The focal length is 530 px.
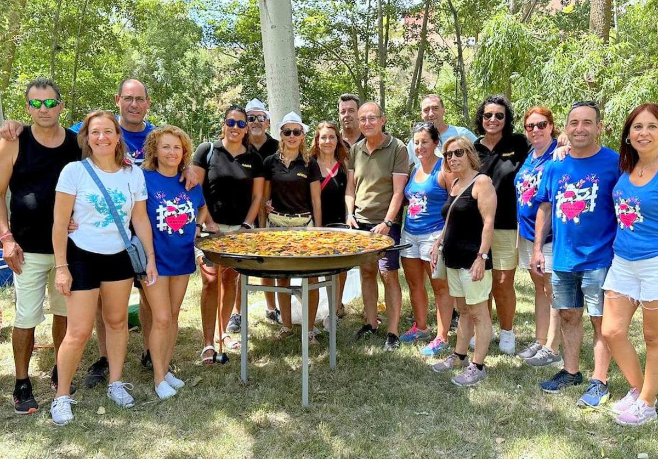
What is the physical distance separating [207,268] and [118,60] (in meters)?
21.3

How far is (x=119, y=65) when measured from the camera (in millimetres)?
23594

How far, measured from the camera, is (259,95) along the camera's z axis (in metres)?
17.9

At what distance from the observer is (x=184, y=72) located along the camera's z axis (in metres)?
23.9

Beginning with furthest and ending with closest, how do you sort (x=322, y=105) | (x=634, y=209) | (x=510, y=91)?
(x=322, y=105), (x=510, y=91), (x=634, y=209)

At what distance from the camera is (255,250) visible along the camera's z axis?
12.5 ft

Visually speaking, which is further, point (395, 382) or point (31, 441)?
point (395, 382)

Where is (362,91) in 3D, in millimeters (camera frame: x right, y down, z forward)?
(1176, -4879, 18625)

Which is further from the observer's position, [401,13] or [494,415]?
[401,13]

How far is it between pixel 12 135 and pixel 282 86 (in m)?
3.21

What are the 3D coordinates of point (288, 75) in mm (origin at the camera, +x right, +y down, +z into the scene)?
(-478, -1803, 6148)

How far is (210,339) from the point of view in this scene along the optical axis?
4.73m

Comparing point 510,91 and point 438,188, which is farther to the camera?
point 510,91

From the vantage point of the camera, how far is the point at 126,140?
14.2ft

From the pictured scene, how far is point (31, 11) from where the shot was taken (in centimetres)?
1608

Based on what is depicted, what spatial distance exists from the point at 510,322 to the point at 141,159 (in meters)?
3.57

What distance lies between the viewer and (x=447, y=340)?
4.93 metres

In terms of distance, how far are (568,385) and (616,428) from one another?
2.04 ft

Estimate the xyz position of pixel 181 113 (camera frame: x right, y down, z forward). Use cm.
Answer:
(-677, -534, 2416)

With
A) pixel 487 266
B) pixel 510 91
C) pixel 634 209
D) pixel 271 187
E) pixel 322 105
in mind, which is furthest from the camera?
pixel 322 105

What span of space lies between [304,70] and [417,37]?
4.59 meters

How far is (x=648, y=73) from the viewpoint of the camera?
8.87 m

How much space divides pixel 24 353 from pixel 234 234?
1.77 metres
